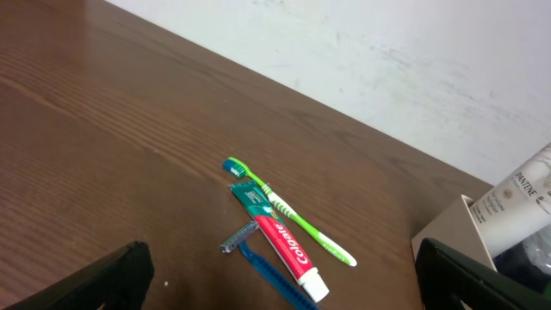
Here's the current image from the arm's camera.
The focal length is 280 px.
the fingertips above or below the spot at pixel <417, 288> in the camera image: above
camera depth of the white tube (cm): 25.5
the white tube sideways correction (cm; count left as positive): -21.7
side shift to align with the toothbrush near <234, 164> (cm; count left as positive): 5.1
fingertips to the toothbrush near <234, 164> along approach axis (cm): 22.3
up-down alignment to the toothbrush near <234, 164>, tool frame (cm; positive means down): 8.4
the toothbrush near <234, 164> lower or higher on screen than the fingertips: higher
